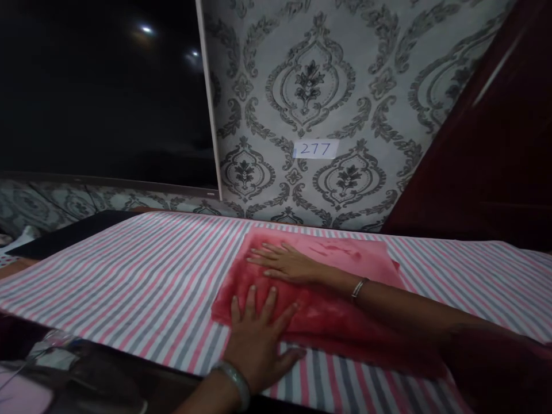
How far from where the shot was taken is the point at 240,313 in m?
0.334

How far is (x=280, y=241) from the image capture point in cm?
49.9

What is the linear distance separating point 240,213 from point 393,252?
55.4cm

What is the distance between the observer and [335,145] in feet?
1.880

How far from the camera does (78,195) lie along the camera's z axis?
2.723 feet

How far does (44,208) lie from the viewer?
3.157 ft

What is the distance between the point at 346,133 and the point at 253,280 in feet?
1.845

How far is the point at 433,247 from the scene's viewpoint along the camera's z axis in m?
0.640

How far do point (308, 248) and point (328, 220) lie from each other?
296 mm

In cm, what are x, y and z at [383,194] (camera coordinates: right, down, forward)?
(35.9, -5.5, 66.7)

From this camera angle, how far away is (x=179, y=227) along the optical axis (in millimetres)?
631

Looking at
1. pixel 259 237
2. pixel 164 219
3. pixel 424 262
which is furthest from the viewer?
pixel 164 219

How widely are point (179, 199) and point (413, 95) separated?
2.829 feet

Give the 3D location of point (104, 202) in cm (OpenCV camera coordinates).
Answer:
(-85.4, -2.9, 83.6)

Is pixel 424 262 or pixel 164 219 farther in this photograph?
pixel 164 219

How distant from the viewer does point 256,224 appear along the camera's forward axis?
685 millimetres

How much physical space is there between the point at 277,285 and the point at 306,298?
6.4cm

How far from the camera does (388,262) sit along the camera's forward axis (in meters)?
0.453

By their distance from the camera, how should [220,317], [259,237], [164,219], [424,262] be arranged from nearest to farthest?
[220,317] → [259,237] → [424,262] → [164,219]

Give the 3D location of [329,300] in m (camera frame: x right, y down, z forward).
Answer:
(0.094, 0.222, 0.347)

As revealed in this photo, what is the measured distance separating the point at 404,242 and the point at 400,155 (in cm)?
35.6

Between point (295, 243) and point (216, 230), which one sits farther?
point (216, 230)

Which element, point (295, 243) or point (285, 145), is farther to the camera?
point (285, 145)
